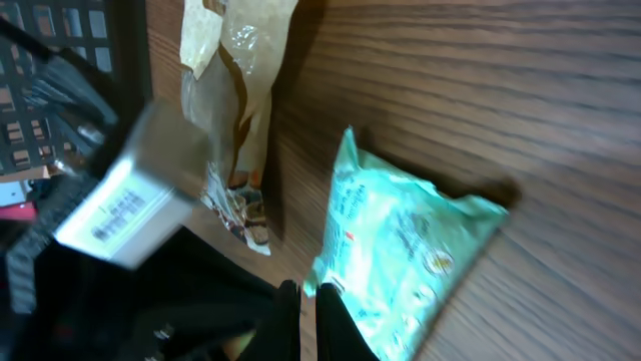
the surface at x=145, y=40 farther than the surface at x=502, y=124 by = 10 inches
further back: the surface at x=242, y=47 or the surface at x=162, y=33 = The surface at x=162, y=33
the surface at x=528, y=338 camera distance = 5 inches
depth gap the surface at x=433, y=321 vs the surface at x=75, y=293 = 2 inches
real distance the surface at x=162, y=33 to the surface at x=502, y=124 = 14 inches
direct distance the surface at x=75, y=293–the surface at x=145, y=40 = 14 inches
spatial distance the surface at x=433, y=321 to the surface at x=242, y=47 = 7 inches
